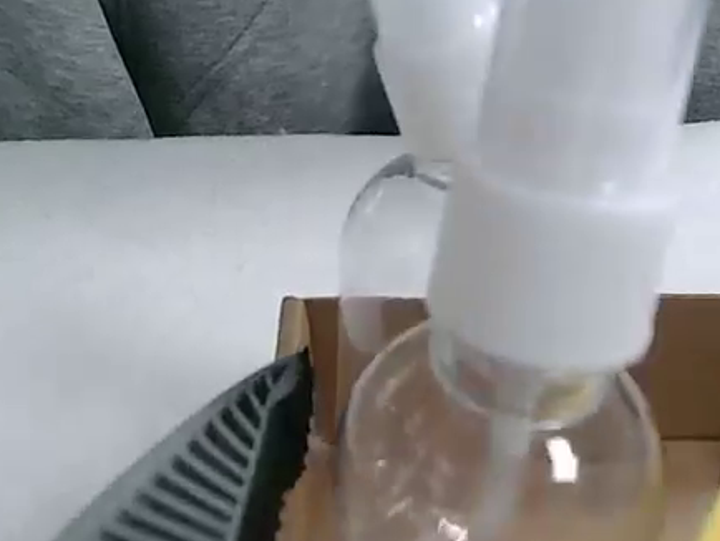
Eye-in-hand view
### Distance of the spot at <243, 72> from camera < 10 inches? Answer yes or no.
No.

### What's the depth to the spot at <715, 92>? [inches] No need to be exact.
15 inches.

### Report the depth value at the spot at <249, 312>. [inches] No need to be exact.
11 inches.

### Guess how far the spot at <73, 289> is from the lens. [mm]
282 millimetres.

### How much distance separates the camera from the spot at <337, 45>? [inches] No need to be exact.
14 inches.

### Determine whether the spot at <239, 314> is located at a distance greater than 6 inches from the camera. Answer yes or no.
Yes.

